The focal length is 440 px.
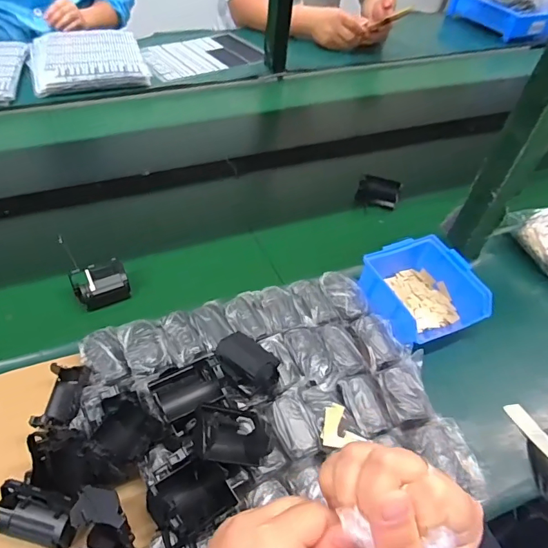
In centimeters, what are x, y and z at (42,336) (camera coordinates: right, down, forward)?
(-30.9, 8.5, 55.3)

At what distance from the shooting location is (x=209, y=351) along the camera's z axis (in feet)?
1.60

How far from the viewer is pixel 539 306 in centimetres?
71.8

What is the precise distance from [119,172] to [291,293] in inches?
41.28

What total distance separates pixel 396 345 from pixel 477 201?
0.26 meters

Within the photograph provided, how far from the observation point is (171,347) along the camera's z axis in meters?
0.49

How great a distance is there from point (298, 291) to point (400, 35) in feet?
4.78

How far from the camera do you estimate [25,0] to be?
4.264 feet

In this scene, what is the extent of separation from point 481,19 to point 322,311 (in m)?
1.45

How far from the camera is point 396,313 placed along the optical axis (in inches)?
22.24

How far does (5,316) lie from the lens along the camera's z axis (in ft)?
1.74

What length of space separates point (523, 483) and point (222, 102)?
3.464 feet

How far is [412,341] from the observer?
0.55 m

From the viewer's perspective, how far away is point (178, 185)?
814 millimetres

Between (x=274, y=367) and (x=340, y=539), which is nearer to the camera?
(x=340, y=539)

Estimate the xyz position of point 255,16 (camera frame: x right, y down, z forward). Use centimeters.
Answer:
(-6.5, -74.9, 142.1)

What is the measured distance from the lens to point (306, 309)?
1.815 feet

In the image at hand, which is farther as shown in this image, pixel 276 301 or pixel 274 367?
pixel 276 301

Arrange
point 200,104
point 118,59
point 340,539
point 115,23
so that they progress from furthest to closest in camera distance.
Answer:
point 115,23 → point 200,104 → point 118,59 → point 340,539

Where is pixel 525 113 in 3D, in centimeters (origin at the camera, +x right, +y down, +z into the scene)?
(29.3, -18.3, 57.5)

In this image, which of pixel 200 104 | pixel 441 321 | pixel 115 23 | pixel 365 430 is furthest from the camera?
pixel 115 23

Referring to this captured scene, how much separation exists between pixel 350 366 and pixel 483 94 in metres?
1.09
